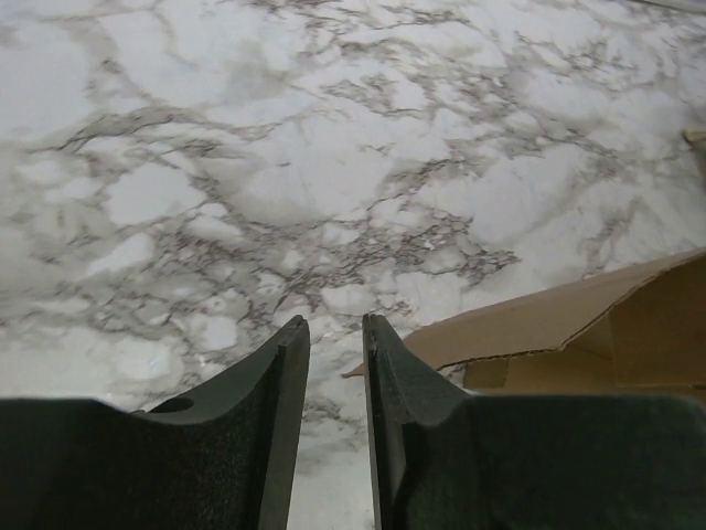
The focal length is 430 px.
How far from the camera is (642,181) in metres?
0.474

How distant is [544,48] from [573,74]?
4.4 centimetres

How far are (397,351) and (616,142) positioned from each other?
491mm

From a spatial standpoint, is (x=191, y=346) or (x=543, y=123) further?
(x=543, y=123)

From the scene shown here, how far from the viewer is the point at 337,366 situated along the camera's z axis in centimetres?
28.9

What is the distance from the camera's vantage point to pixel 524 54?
1.503 feet

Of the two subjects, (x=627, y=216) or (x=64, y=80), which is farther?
(x=627, y=216)

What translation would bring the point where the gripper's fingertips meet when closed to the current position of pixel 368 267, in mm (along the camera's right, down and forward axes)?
(16, -21, 169)

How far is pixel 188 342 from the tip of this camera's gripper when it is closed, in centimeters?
14.7

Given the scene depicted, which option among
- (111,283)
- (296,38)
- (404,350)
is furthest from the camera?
(296,38)

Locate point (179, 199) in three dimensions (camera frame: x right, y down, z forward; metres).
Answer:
(-0.116, -0.046, 0.280)

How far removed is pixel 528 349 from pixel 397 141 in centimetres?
24.5

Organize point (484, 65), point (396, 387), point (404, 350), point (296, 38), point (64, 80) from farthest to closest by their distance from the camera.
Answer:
1. point (484, 65)
2. point (296, 38)
3. point (64, 80)
4. point (404, 350)
5. point (396, 387)

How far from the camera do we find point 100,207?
261 mm

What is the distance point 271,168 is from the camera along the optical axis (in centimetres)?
31.1

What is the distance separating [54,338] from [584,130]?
0.503 m

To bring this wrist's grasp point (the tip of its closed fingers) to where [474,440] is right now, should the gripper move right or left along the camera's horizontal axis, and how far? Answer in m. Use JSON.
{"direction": "right", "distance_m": 0.016}

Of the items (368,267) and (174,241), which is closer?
(174,241)

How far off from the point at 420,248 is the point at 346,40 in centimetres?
19.3

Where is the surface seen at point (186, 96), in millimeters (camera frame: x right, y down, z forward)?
(-119, -122, 301)

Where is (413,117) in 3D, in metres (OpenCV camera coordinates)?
(0.049, -0.133, 0.374)

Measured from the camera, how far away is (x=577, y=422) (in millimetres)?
32

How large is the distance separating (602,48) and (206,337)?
56.0 cm

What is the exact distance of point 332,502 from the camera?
0.869 ft

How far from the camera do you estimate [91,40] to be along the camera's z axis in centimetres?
28.7

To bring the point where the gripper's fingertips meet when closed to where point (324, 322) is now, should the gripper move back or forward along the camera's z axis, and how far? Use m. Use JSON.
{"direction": "forward", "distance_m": 0.145}

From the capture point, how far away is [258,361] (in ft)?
0.327
